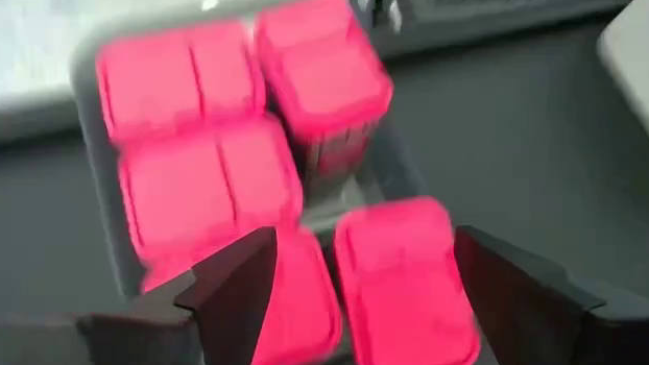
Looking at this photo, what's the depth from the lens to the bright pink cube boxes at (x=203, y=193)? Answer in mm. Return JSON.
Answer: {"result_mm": 129}
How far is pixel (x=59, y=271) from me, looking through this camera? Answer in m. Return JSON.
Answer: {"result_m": 0.196}
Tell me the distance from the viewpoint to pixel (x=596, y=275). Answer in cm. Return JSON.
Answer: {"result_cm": 22.7}
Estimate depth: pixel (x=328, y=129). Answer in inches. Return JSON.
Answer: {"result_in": 5.7}
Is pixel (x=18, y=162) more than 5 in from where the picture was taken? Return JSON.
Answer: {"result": true}
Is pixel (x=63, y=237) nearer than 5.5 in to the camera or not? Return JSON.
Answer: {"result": false}
